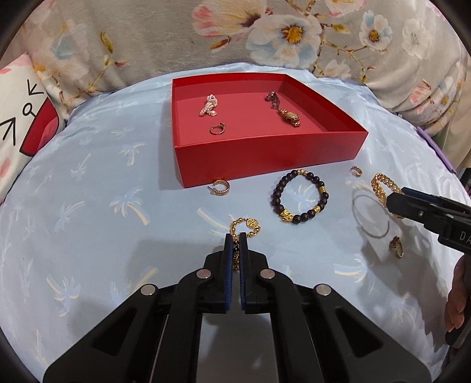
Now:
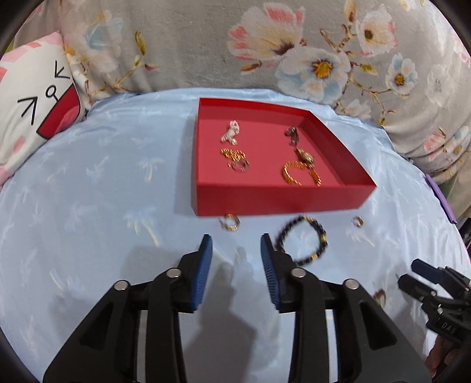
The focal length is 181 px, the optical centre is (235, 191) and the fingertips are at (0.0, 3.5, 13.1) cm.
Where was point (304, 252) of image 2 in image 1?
[305, 205]
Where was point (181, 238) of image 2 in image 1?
[170, 212]
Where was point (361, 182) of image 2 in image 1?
[352, 129]
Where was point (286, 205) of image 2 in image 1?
[276, 161]
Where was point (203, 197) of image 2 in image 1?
[186, 163]
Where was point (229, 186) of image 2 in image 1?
[210, 144]
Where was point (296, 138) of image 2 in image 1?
[277, 101]
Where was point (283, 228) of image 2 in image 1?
[277, 184]
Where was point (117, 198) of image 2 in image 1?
[102, 188]
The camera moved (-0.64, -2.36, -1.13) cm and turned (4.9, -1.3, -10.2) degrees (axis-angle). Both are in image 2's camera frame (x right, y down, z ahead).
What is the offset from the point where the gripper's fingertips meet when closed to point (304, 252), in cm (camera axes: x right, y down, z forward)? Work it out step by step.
Same point in image 1: (305, 205)
Lens distortion: too large to triangulate
Depth by eye ≈ 17.1 cm
Right of the camera ≈ 7.2 cm
Down from the camera ≈ 6.3 cm
Offset = (right, down, depth) − fingertips = (7.2, 6.3, 17.1) − (0.0, 3.5, 13.1) = (7.2, 2.8, 4.0) cm
Between the fingers? no
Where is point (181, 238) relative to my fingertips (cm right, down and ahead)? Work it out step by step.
Same point in image 1: (170, 212)
Lens distortion: too large to triangulate
Depth by eye ≈ 16.3 cm
Right of the camera ≈ -5.1 cm
Down from the camera ≈ 4.5 cm
Offset = (right, down, depth) − fingertips = (-5.1, 4.5, 16.3) − (0.0, 3.5, 13.1) = (-5.1, 1.0, 3.2) cm
Between the fingers? no
